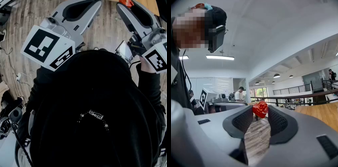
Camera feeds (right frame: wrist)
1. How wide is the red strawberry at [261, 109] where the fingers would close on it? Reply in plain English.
The true width of the red strawberry at [261, 109] is 3.1 centimetres.
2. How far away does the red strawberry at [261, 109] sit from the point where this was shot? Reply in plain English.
The distance from the camera to the red strawberry at [261, 109] is 9.5 centimetres.
